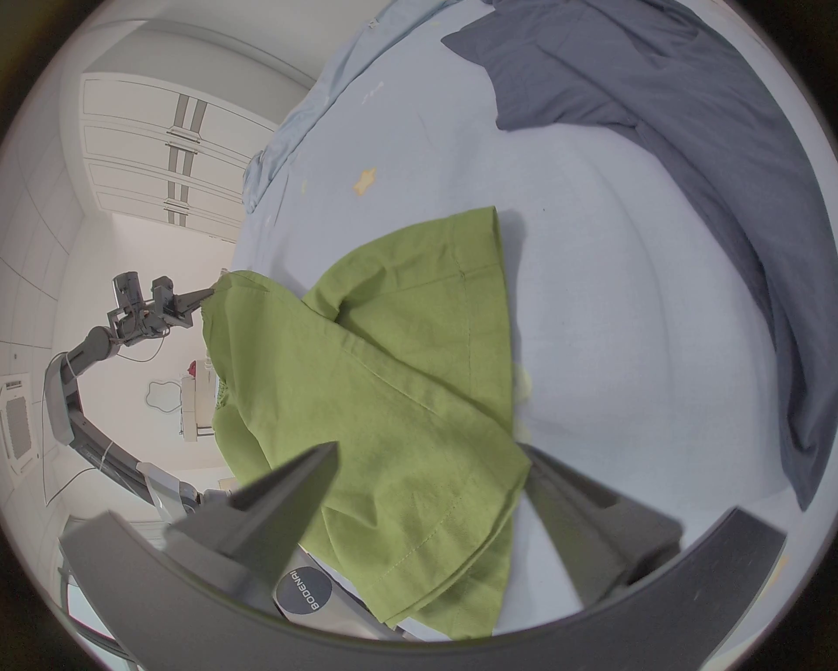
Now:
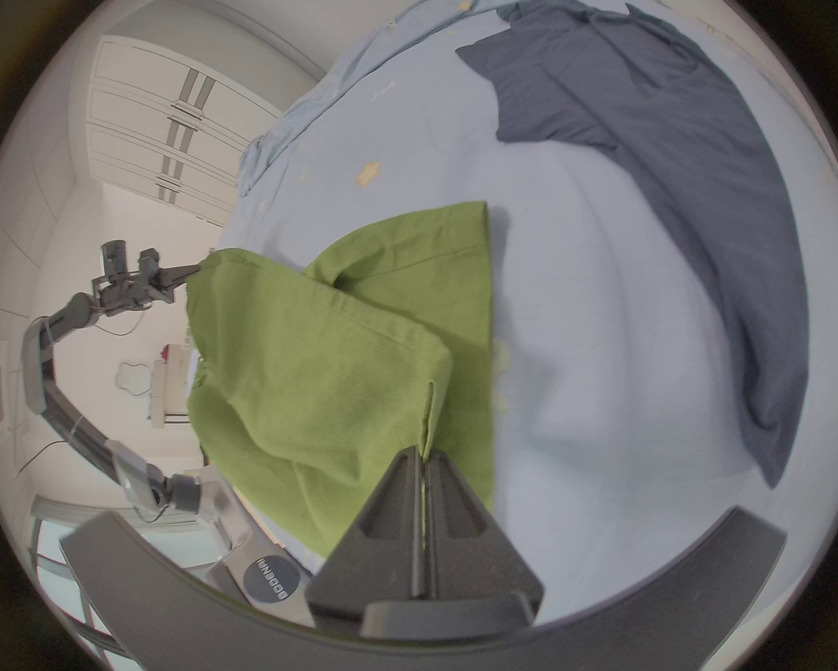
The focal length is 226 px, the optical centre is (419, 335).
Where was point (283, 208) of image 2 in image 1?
[287, 224]
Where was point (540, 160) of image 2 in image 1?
[550, 147]
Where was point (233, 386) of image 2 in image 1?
[250, 415]
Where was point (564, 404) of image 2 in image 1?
[595, 436]
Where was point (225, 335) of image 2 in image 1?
[240, 360]
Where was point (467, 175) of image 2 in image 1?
[469, 173]
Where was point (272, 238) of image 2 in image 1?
[279, 256]
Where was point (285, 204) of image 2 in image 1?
[289, 219]
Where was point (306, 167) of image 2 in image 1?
[305, 180]
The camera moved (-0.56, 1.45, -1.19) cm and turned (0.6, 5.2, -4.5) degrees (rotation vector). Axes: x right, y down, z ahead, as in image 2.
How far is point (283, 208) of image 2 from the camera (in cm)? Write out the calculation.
Same point in image 1: (287, 224)
Lens distortion: too large to triangulate
Depth by eye ≈ 33.6 cm
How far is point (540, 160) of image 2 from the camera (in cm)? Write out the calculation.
Same point in image 1: (550, 147)
Lens distortion: too large to triangulate
Depth by eye ≈ 11.1 cm
